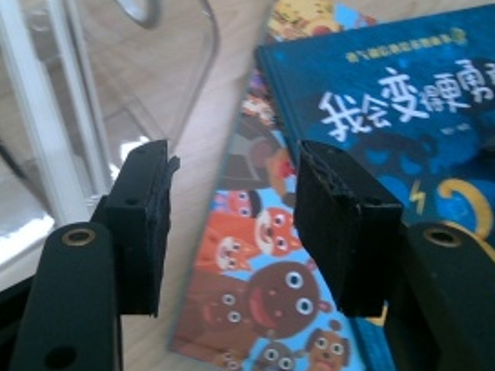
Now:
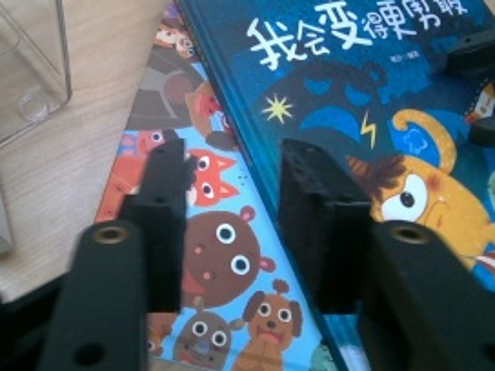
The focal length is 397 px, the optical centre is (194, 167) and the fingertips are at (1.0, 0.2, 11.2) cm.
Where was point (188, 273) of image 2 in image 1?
[262, 310]
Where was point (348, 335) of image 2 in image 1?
[387, 370]
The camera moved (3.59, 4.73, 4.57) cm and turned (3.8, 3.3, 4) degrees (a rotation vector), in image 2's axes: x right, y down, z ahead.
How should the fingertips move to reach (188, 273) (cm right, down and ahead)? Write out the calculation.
Match in image 1: (262, 310)
Lens distortion: small
With the camera's turn undone = (262, 310) rotated by (-3.8, -3.3, -4) degrees = (251, 335)
Shift in x = 251 - 188 = 63 px
Pixels from centre = 251 - 194 = 57 px
Depth = (focal length * move right - pixels from centre * move ahead) / shift = (397 * 3.59 - 57 * 4.57) / 63 = (1425.23 - 260.49) / 63 = 1164.74 / 63 = 18.5 cm
Right of the camera = (x - centre x) * depth / focal length = (188 - 194) * 18.5 / 397 = -0.3 cm
Down from the camera = (y - centre y) * depth / focal length = (273 - 167) * 18.5 / 397 = 4.9 cm
From the fingertips = (right, down, depth) - fingertips = (-0.3, 4.9, 18.5) - (1.0, 0.2, 11.2) = (-1.3, 4.7, 7.3) cm
Between the fingers? no
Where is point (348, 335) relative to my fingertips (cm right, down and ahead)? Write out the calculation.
Match in image 1: (387, 370)
Lens distortion: small
With the camera's turn undone = (387, 370) rotated by (-3.8, -3.3, -4) degrees = (380, 385)
Shift in y = 385 - 335 = 50 px
Pixels from centre = 385 - 167 = 218 px
Depth = (focal length * move down - pixels from centre * move ahead) / shift = (397 * 4.73 - 218 * 4.57) / 50 = (1877.81 - 996.26) / 50 = 881.55 / 50 = 17.6 cm
Right of the camera = (x - centre x) * depth / focal length = (348 - 194) * 17.6 / 397 = 6.8 cm
Down from the camera = (y - centre y) * depth / focal length = (335 - 167) * 17.6 / 397 = 7.4 cm
From the fingertips = (right, down, depth) - fingertips = (6.8, 7.4, 17.6) - (1.0, 0.2, 11.2) = (5.8, 7.2, 6.4) cm
Between the fingers? no
